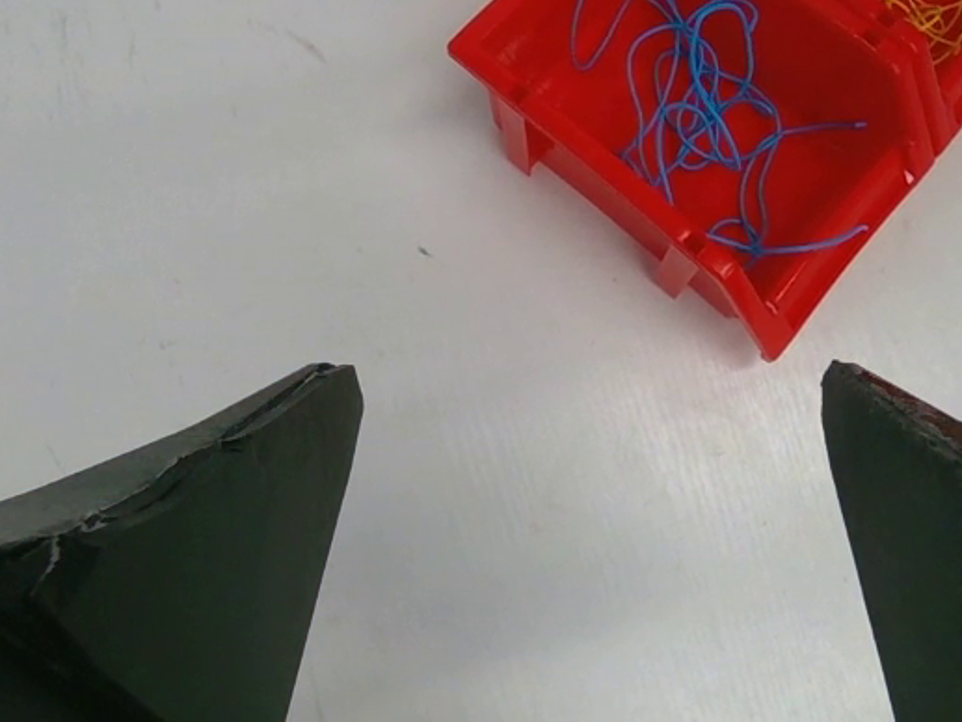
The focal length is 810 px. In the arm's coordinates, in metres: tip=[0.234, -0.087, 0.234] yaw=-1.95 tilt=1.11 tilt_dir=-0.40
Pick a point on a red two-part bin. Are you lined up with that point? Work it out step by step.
Red two-part bin: at (843, 62)
Spot straight below the gripper: (578, 436)
Offset right in the picture ≈ 0.108 m
Offset up in the picture ≈ 0.150 m
Picture right, in the arm's axes = (cos(yaw), sin(yaw)) = (cos(-1.95), sin(-1.95)) = (-0.370, -0.929)
Picture up, in the arm's axes = (-sin(yaw), cos(yaw)) = (0.929, -0.370)
Move = offset right × picture right + offset up × picture up = 0.108 × (-0.370, -0.929) + 0.150 × (0.929, -0.370) = (0.099, -0.156) m
Target = tip + move = (0.234, -0.087) + (0.099, -0.156) = (0.333, -0.243) m
Length of the move = √(0.099² + (-0.156)²) = 0.185 m
Lined up (within 0.02 m)? 0.185 ≥ 0.02, so no
